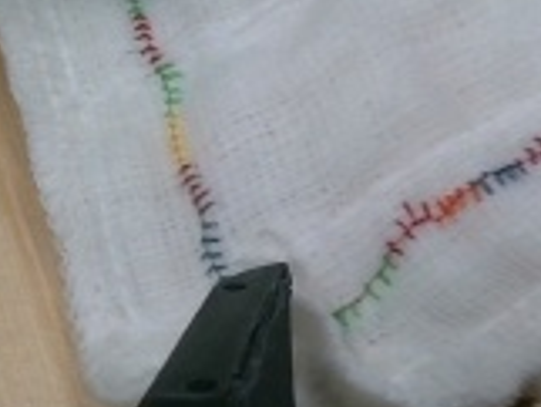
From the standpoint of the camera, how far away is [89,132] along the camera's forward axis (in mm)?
129

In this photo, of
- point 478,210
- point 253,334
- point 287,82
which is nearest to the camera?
point 253,334

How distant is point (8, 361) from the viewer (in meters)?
0.126

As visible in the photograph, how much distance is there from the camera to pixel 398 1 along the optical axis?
0.434ft

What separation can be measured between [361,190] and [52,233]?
0.056 meters

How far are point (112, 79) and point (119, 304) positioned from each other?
4.6 centimetres

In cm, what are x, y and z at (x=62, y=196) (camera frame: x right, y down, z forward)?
(-3.4, -0.1, 12.8)

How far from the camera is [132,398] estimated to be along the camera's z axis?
0.335 feet

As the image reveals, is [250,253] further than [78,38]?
No

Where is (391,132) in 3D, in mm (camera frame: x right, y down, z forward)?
(20, -11, 116)

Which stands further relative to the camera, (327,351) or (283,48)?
(283,48)

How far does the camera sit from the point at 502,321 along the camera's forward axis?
98mm

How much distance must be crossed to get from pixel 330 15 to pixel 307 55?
0.034 feet

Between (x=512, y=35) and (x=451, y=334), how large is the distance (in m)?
0.058

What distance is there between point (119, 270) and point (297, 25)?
0.182 ft

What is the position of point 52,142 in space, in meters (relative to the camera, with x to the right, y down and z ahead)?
(-0.037, -0.010, 0.134)

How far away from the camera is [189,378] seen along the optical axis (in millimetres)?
69

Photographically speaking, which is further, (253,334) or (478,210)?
(478,210)

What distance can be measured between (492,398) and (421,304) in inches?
1.02

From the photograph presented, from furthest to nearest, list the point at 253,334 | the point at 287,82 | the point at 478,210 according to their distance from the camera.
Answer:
the point at 287,82, the point at 478,210, the point at 253,334

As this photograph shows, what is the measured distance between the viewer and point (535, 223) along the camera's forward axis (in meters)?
0.102

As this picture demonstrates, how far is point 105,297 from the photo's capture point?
0.358ft

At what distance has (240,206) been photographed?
114 millimetres
